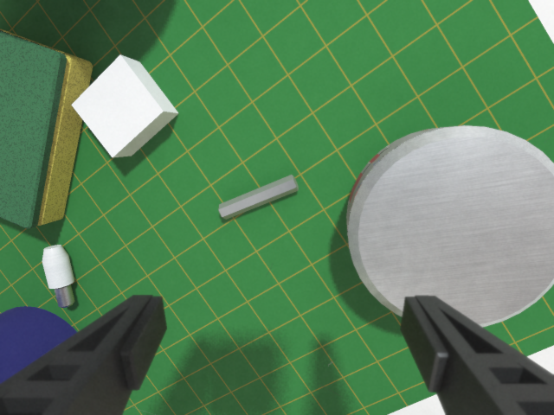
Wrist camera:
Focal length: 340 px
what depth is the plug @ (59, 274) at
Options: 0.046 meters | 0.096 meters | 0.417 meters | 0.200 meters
0.200 meters

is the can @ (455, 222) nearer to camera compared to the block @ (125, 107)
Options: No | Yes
Yes

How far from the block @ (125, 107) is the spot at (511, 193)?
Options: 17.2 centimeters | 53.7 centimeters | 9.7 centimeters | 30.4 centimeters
17.2 centimeters

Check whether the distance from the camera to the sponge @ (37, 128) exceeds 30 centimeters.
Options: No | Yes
No

